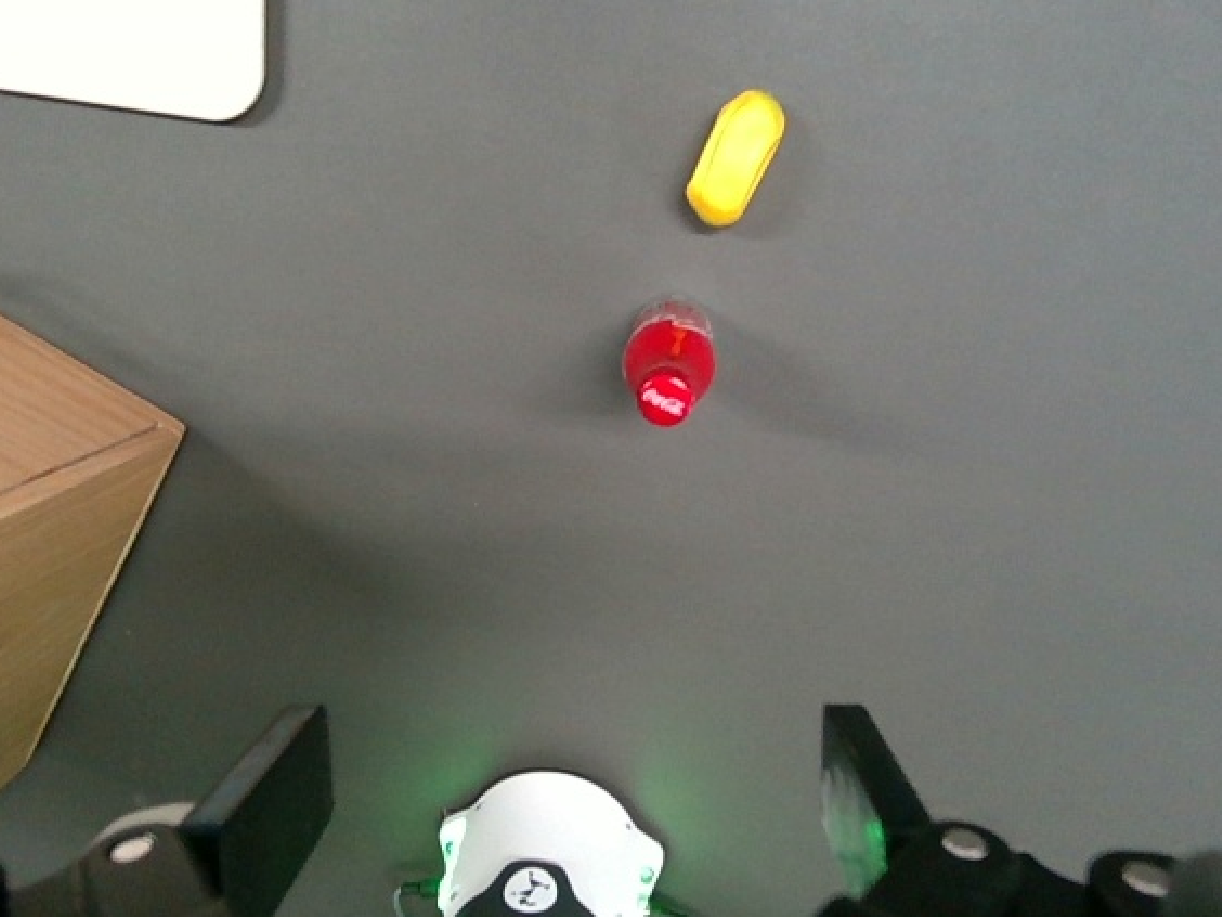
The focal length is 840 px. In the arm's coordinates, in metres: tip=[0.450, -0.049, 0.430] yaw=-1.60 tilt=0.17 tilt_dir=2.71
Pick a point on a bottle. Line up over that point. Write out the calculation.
Bottle: pixel (670, 369)
Where the gripper would land: (635, 395)
Error right in the image ≈ 0.017 m
Error up in the image ≈ 0.011 m
Image right, in the arm's axes = (cos(yaw), sin(yaw)) = (cos(-1.60), sin(-1.60)) = (-0.029, -1.000)
Image up, in the arm's axes = (-sin(yaw), cos(yaw)) = (1.000, -0.029)
Move = error right × image right + error up × image up = 0.017 × (-0.029, -1.000) + 0.011 × (1.000, -0.029) = (0.011, -0.017) m
New position = tip + move = (0.450, -0.049) + (0.011, -0.017) = (0.461, -0.066) m
Distance to move = √(0.011² + (-0.017)²) = 0.02025 m
Lined up to begin with (within 0.02 m)? 0.02025 ≥ 0.02, so no
